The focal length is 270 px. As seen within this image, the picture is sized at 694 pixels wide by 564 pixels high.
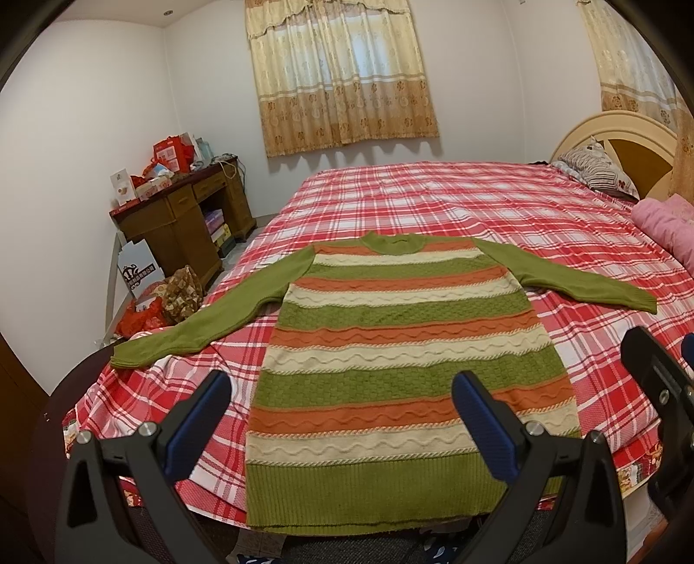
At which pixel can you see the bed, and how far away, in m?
[499, 208], 0.656 m

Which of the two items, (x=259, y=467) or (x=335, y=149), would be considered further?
(x=335, y=149)

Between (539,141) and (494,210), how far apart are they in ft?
6.194

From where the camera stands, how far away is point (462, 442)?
22.0 cm

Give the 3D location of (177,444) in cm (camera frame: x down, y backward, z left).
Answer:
(4.7, -6.2, 5.0)

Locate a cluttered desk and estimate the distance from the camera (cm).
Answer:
(182, 217), 141.6 cm

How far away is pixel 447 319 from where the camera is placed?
34.7cm

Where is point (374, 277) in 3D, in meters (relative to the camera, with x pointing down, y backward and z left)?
(-0.031, -0.455, -0.063)

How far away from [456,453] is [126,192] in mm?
2035

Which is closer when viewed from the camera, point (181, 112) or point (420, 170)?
point (420, 170)

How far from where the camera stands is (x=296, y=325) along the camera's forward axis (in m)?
0.378

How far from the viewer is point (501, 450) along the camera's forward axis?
0.062 meters

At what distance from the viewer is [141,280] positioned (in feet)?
4.796

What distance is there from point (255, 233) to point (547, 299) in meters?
2.378

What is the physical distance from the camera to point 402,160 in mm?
2055

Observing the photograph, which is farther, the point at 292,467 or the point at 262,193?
the point at 262,193

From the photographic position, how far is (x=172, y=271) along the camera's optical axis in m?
1.553

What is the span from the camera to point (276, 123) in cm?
187.7

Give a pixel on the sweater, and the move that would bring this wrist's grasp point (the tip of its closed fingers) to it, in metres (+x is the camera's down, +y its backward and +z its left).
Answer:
(404, 347), offset (0.031, -0.192, -0.083)

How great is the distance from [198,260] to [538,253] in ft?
5.878
